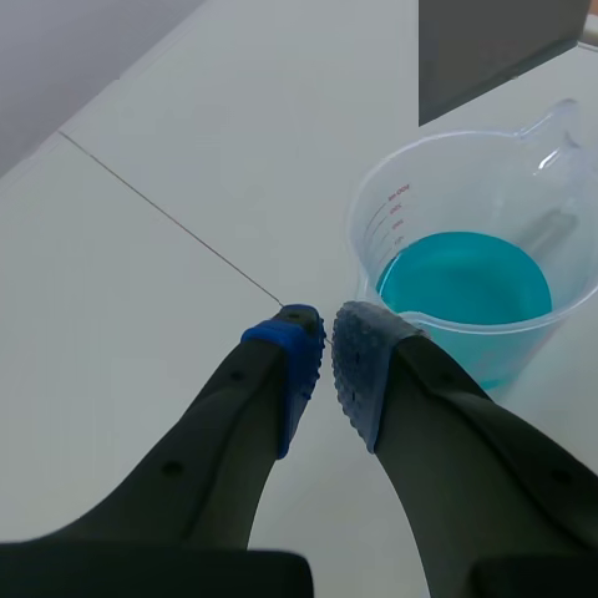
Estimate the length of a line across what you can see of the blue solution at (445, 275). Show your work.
True size: about 7.4 cm
Edges: (384, 271), (545, 283)
Size in pixels = sqrt((545 - 384)^2 + (283 - 271)^2) = 161 px
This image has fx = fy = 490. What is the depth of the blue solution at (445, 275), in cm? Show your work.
Distance = focal length * true size / size in pixels = 490 * 7.4 / 161 = 22.5 cm
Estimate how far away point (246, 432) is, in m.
0.080
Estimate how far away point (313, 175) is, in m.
0.324
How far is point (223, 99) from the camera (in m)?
0.379
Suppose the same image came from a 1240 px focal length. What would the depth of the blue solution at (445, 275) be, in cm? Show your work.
Distance = focal length * true size / size in pixels = 1240 * 7.4 / 161 = 57.0 cm
